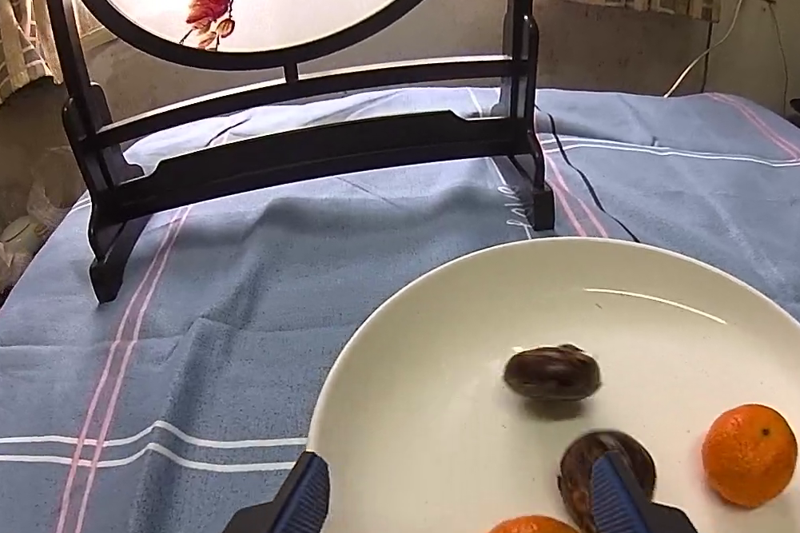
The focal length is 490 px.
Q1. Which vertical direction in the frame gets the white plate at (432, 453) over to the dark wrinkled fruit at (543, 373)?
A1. up

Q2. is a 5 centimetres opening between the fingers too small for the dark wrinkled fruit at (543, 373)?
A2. No

